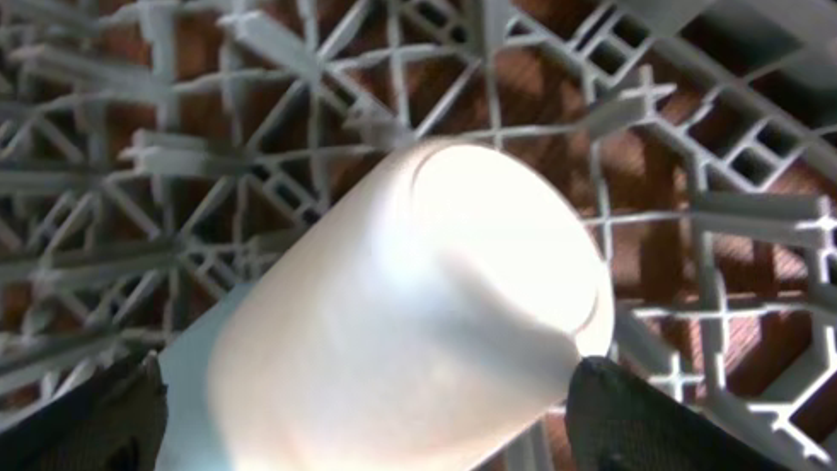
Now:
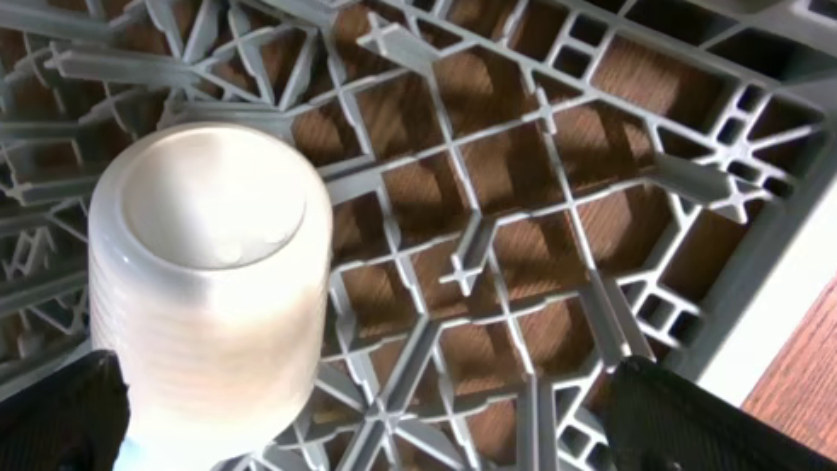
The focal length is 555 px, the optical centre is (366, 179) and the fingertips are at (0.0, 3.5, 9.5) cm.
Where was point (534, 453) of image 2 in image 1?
out of view
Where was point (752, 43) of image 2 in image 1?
out of view
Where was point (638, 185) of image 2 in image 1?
[792, 309]
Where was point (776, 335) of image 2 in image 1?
out of view
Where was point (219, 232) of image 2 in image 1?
[505, 285]
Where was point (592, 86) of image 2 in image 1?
[766, 196]
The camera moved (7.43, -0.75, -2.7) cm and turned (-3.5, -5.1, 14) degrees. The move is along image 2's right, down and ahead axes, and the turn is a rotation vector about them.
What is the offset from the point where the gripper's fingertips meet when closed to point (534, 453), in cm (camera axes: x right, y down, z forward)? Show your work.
In image 1: out of view, so can't triangulate
Estimated depth ≈ 21.5 cm
Right of the camera = (x - centre x) × depth / focal length = (534 - 366) × 21.5 / 555 = 6.5 cm
Down from the camera = (y - centre y) × depth / focal length = (453 - 179) × 21.5 / 555 = 10.6 cm
Offset = (right, down, depth) - fingertips = (6.5, 10.6, 21.5) - (0.0, 3.5, 9.5) = (6.5, 7.1, 12.0) cm
Between the fingers? no
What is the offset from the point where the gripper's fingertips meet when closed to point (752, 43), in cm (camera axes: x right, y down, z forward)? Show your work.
In image 1: out of view, so can't triangulate
Estimated depth ≈ 20.3 cm
Right of the camera ≈ 14.3 cm
Down from the camera ≈ -5.0 cm
Offset = (right, down, depth) - fingertips = (14.3, -5.0, 20.3) - (0.0, 3.5, 9.5) = (14.3, -8.5, 10.8) cm
Between the fingers? no
